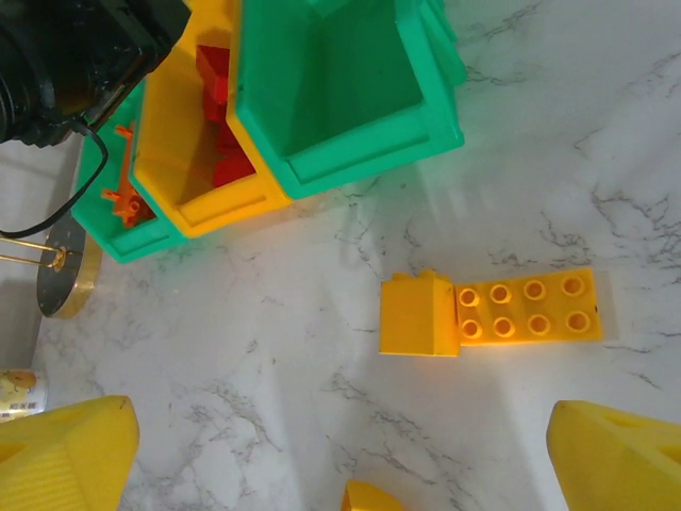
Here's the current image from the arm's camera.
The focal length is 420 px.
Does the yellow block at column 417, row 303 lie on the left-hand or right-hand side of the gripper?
I'd say right.
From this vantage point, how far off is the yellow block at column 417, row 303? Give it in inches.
It's roughly 8.3 in from the lens.
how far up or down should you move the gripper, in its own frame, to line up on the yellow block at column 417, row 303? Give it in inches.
Go 1.4 in down.
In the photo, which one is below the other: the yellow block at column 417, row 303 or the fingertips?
In the photo, the fingertips are below the yellow block at column 417, row 303.
